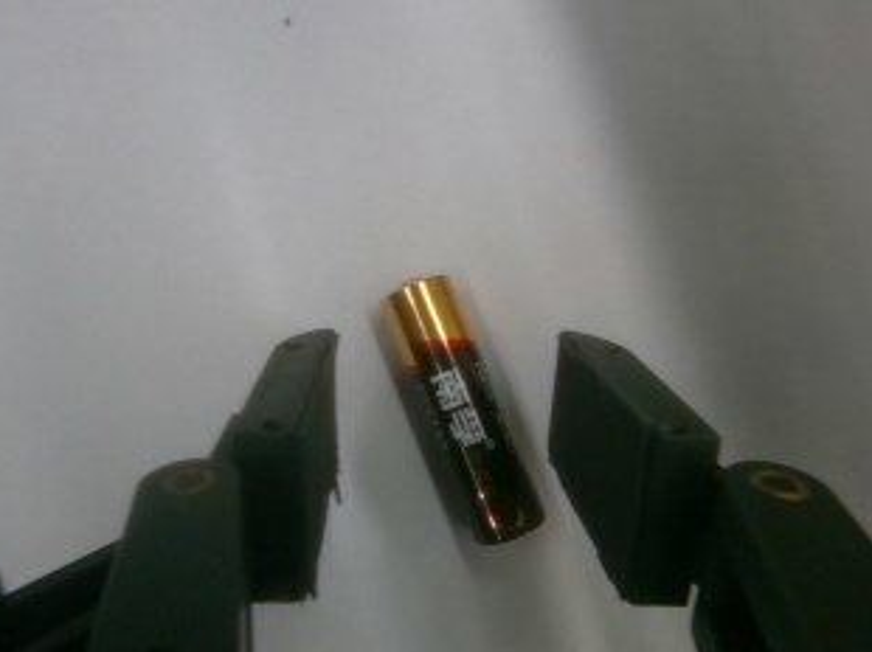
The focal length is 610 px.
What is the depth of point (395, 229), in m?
0.125
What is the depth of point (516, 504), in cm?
10.4
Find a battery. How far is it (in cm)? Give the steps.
Location: (423, 307)
Edge pixels: (411, 283), (514, 539)
Size in pixels = sqrt((514 - 411)^2 + (539 - 283)^2) = 276 px
True size ≈ 4.8 cm
Depth = focal length * true size / size in pixels = 610 * 4.8 / 276 = 10.6 cm
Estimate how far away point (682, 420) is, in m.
0.070
